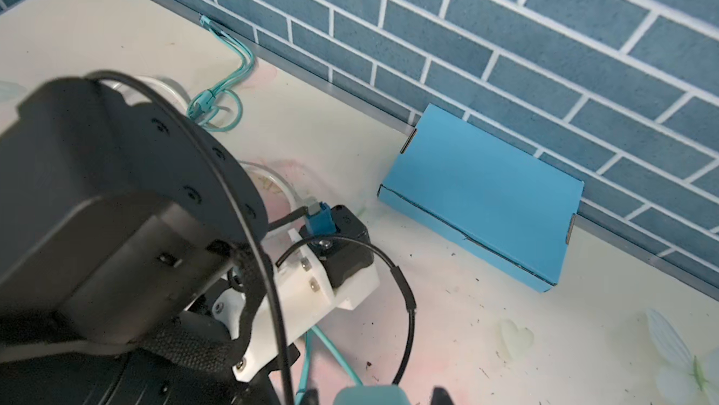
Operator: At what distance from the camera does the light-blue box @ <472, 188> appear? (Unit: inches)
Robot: 15.6 in
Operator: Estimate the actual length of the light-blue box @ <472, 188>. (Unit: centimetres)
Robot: 19.9 cm
